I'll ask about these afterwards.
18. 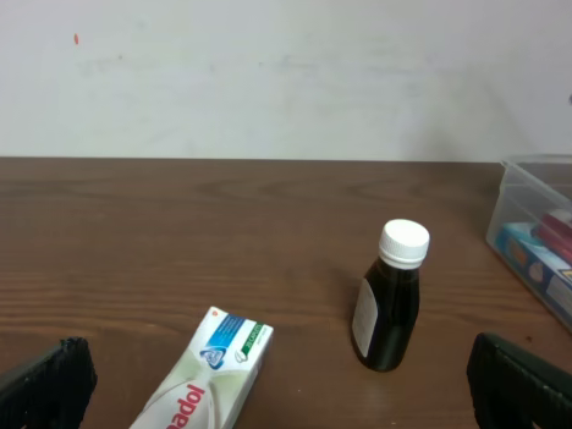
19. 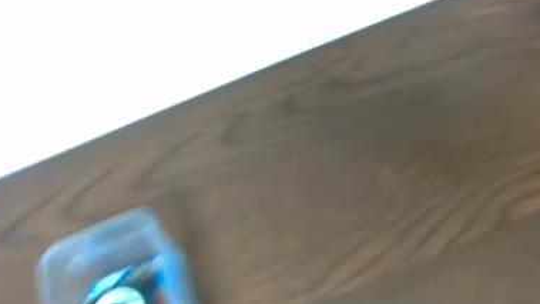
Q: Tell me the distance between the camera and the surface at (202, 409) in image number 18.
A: Approx. 22.9 cm.
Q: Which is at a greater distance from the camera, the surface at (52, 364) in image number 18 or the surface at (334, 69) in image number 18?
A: The surface at (334, 69) in image number 18.
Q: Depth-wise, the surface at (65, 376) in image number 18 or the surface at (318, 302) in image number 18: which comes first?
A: The surface at (65, 376) in image number 18.
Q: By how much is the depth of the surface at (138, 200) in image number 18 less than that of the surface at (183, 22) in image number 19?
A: 8.6 cm.
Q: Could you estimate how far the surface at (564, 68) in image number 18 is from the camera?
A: Approx. 59.0 cm.
